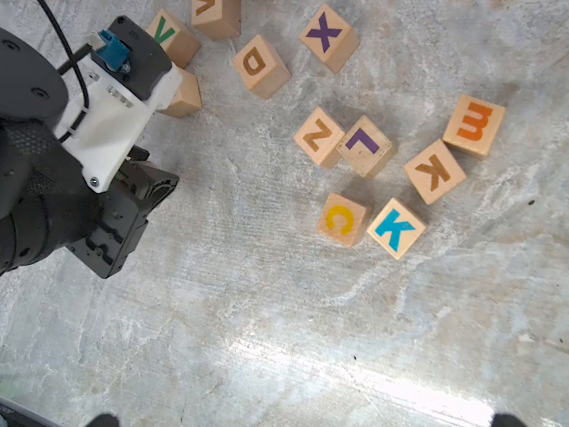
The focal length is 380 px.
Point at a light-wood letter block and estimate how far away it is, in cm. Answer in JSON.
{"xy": [319, 135], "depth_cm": 28.2}
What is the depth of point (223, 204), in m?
0.347
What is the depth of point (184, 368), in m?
0.366
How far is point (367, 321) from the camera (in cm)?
30.3
